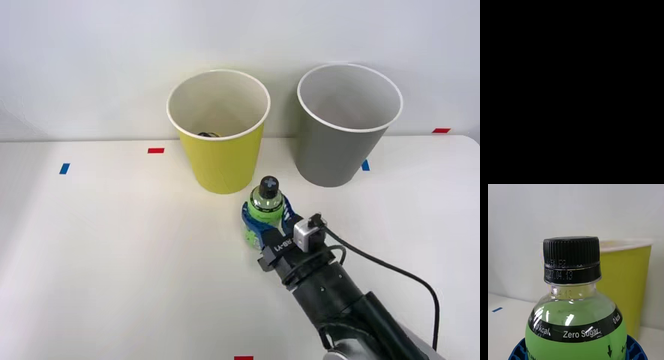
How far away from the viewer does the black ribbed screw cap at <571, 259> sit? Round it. 0.08 meters.
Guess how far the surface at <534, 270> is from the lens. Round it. 0.57 meters.
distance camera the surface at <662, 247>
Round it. 0.34 meters.
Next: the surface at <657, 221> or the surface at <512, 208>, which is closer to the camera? The surface at <657, 221>.
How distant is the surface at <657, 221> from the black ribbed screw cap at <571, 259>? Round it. 0.32 meters.
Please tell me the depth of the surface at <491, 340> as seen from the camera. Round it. 0.41 meters.
